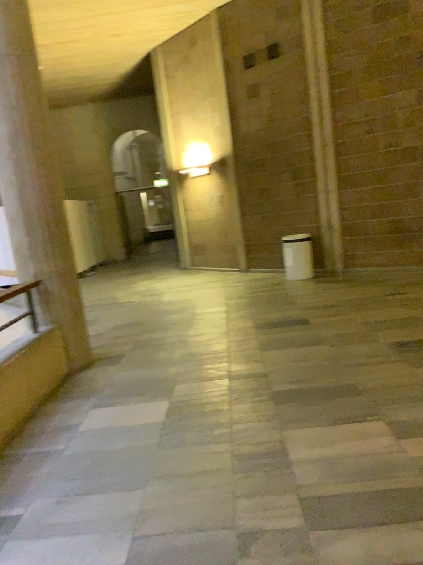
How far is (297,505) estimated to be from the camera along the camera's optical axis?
7.00 ft

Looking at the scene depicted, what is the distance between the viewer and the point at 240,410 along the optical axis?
3.18 m

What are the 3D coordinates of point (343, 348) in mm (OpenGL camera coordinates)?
(1161, -630, -4098)

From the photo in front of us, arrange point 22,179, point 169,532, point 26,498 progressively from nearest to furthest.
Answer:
1. point 169,532
2. point 26,498
3. point 22,179

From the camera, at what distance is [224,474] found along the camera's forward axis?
2457 mm

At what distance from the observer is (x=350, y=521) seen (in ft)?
6.55

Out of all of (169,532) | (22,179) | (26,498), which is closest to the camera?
(169,532)

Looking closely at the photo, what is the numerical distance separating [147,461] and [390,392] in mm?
1647

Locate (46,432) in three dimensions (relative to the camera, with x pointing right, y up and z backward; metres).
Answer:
(-1.14, -1.08, -3.25)

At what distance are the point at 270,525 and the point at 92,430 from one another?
1569 mm

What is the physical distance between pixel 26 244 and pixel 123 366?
4.61 feet

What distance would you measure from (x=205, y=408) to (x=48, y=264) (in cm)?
203

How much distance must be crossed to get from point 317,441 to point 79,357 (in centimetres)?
262

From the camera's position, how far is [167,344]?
4895 millimetres

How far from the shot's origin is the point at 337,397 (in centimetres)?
319

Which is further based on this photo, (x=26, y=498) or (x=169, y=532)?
(x=26, y=498)

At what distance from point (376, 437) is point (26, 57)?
161 inches

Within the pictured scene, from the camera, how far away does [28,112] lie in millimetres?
4094

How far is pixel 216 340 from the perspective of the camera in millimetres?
4832

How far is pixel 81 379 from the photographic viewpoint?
422 cm

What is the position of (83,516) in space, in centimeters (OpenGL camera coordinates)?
(-61, -115, -226)
